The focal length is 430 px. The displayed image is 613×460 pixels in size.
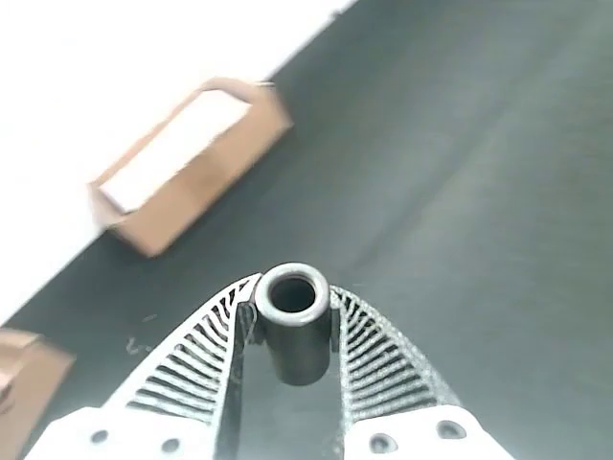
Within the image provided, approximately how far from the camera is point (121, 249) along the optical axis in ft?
1.747

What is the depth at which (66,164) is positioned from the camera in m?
0.526

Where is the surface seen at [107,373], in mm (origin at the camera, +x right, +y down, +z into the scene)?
(-183, 142, 414)

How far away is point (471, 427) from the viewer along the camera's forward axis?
0.078 metres

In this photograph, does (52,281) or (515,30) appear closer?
(515,30)

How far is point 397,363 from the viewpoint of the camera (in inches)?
3.73

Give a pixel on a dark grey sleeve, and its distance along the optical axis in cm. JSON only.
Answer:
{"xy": [294, 331], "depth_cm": 11.5}

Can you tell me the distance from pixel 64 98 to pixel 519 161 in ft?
1.563

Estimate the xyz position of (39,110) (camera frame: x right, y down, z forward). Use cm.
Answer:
(-29.3, -12.6, 48.9)

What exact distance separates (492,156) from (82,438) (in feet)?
1.155

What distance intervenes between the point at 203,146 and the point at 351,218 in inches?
7.20

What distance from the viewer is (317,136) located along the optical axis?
18.78 inches

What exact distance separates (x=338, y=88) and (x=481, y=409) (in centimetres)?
38.1

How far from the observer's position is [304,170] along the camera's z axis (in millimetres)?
452

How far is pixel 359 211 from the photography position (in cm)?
38.4

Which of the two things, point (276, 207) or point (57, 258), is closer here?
point (276, 207)

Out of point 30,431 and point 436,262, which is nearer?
point 436,262

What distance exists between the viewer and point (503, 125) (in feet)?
1.211
